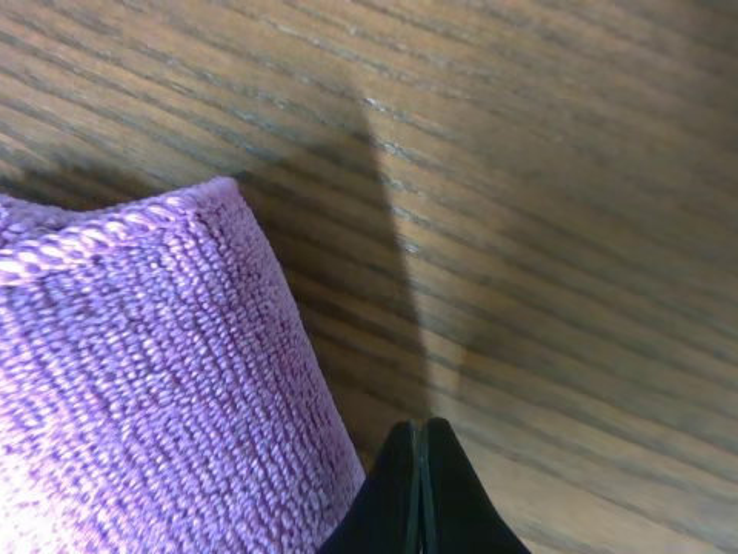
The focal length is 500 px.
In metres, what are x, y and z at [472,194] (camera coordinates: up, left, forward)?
(0.018, -0.023, 0.109)

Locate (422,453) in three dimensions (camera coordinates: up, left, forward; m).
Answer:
(-0.028, -0.008, 0.078)

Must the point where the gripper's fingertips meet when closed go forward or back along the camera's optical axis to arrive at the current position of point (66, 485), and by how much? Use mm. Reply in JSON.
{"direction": "back", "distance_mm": 17}

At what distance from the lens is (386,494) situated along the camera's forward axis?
0.214ft

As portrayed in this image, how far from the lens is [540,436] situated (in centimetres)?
11.5

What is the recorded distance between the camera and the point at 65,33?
11.6 centimetres

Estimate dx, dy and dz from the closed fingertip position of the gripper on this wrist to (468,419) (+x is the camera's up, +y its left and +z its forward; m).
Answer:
(0.001, -0.015, 0.022)

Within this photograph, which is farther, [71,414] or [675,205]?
[675,205]

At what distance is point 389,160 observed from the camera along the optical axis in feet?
0.36

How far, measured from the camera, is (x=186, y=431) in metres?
0.08

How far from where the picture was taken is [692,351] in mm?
108

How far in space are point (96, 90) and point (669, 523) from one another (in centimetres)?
16.8

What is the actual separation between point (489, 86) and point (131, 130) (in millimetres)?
81

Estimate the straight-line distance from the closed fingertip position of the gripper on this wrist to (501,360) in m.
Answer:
0.03

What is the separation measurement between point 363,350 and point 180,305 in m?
0.05

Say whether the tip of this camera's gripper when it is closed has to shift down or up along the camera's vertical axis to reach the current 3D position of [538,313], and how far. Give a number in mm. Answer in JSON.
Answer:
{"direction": "up", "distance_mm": 26}

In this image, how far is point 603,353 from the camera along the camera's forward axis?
11.0 centimetres

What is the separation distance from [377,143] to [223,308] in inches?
1.99

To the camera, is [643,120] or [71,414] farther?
[643,120]

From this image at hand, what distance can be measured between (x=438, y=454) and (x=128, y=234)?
59 mm

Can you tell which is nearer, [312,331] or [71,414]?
[71,414]

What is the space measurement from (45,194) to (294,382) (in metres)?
0.08

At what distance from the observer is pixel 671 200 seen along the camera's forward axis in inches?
4.08

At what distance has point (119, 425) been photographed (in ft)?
0.26

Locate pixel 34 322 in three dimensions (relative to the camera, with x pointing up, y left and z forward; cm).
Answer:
(-0.7, 4.8, 7.7)
